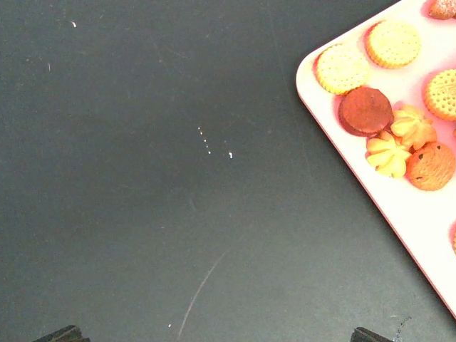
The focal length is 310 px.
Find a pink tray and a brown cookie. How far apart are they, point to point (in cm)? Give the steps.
Pink tray: at (422, 214), depth: about 26.8 cm
Brown cookie: at (432, 162), depth: about 26.0 cm
Offset across the image: about 4.5 cm
Depth offset = 26.8 - 26.0 = 0.8 cm
Total distance = sqrt(offset across the image^2 + depth offset^2) = sqrt(4.5^2 + 0.8^2) = 4.6 cm
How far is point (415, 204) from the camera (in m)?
0.270
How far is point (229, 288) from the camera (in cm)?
27.3
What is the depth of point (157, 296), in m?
0.276
